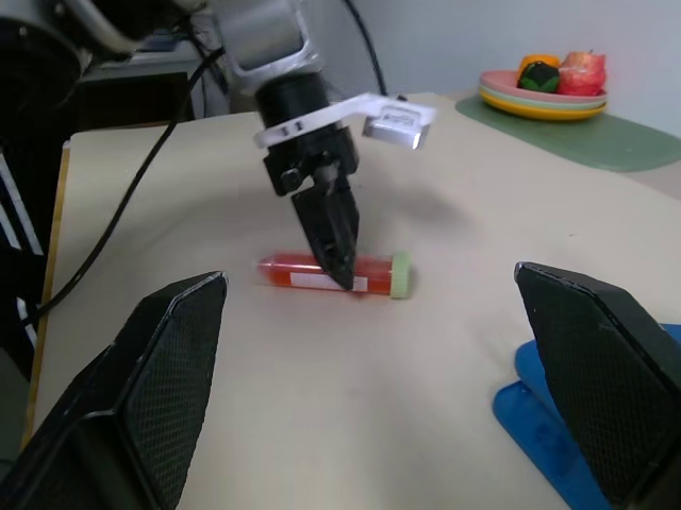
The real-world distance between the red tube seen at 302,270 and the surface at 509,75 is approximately 63.5 cm.
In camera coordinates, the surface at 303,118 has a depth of 25.8 cm.
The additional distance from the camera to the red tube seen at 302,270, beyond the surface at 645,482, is 24.5 cm.
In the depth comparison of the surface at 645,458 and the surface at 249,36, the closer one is the surface at 645,458.
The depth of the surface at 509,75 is 73.6 cm.
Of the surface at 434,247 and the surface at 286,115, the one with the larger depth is the surface at 434,247.
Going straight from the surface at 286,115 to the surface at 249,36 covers 5.0 cm.
